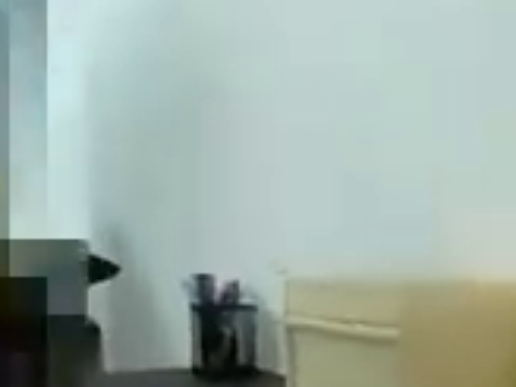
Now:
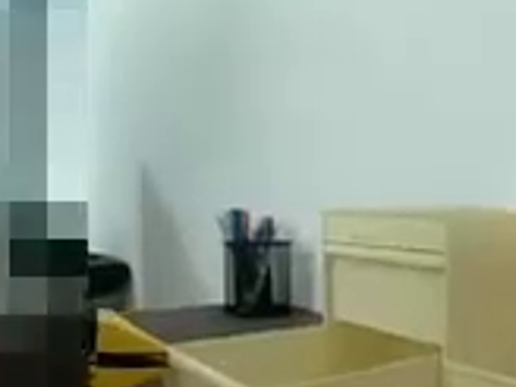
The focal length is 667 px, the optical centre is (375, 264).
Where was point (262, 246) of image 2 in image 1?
[228, 310]
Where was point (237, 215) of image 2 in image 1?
[203, 279]
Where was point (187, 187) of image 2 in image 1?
[155, 248]
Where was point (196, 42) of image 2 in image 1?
[164, 101]
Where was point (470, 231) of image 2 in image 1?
[426, 302]
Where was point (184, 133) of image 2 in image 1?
[151, 192]
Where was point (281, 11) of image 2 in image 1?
[247, 73]
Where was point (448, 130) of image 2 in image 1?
[408, 196]
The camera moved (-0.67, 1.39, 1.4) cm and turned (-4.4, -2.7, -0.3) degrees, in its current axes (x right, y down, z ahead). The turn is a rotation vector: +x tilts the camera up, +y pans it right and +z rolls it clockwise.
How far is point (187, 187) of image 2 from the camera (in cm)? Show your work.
Match in image 1: (155, 248)
Lens distortion: too large to triangulate
Depth by eye ~ 121.7 cm
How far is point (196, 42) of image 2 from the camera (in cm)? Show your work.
Match in image 1: (164, 101)
Lens distortion: too large to triangulate
Depth by eye ~ 117.1 cm
